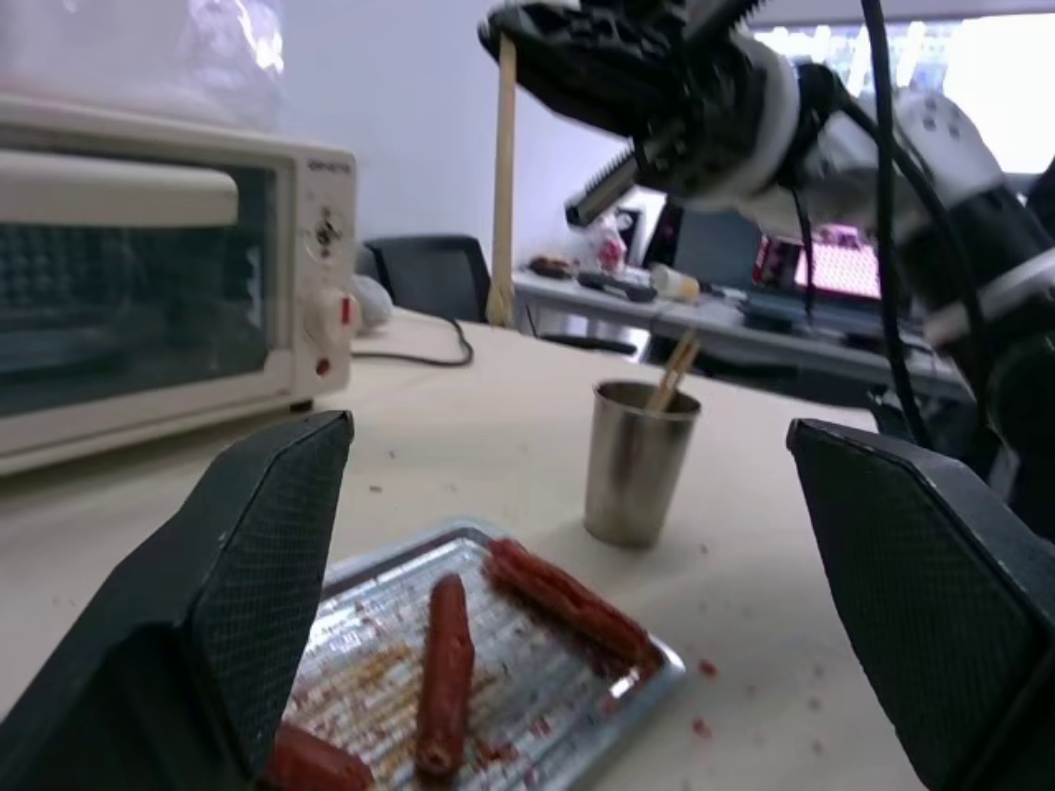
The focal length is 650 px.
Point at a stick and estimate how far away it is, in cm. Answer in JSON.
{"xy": [500, 300], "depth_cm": 26.8}
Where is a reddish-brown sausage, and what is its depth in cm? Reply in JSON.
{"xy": [449, 643], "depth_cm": 25.4}
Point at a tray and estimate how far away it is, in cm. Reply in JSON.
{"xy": [551, 709], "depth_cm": 24.5}
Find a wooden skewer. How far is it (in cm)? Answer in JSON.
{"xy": [686, 350], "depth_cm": 38.9}
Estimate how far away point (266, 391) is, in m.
0.441
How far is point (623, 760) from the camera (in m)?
0.225
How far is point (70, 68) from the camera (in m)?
0.306
